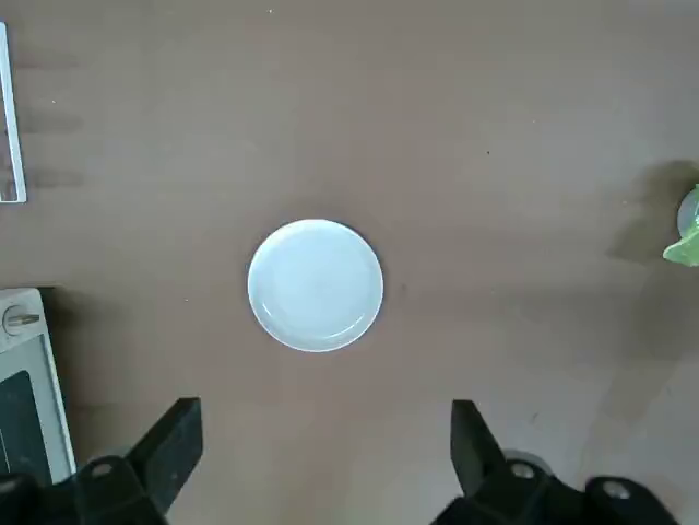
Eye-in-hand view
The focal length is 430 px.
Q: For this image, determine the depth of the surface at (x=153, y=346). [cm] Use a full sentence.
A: The camera sees the surface at (x=153, y=346) at a depth of 61.3 cm.
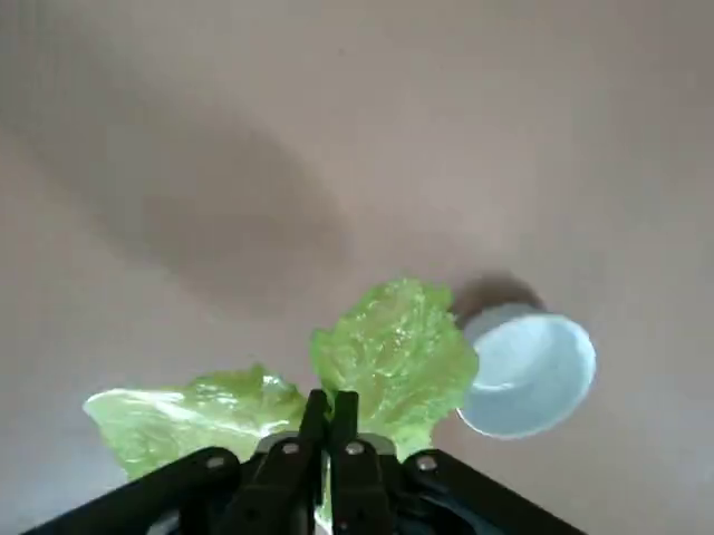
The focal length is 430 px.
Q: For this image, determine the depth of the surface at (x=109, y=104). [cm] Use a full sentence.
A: The camera sees the surface at (x=109, y=104) at a depth of 27.8 cm.
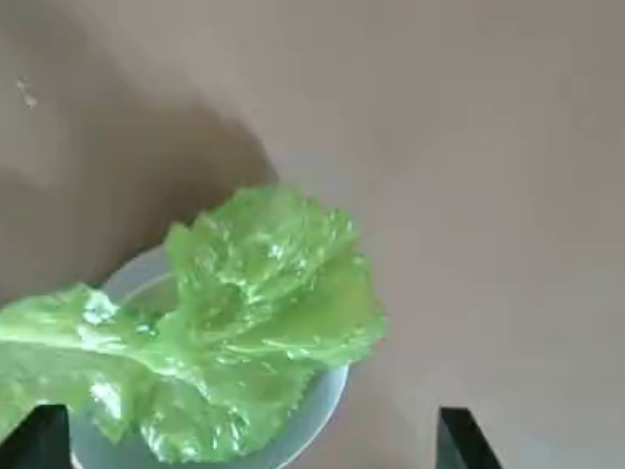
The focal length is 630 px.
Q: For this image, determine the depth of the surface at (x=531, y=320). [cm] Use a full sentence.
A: The camera sees the surface at (x=531, y=320) at a depth of 38.7 cm.
